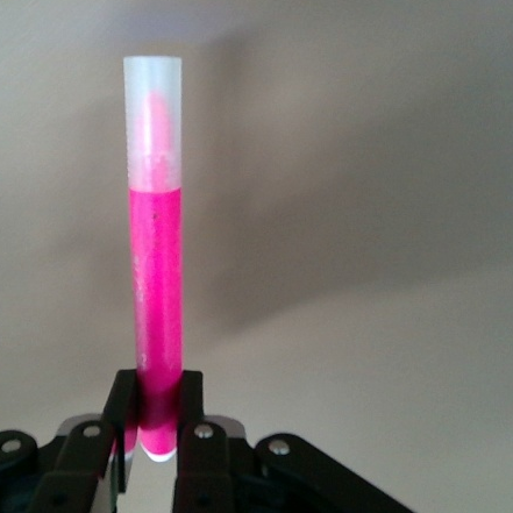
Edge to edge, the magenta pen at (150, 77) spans 15 mm.
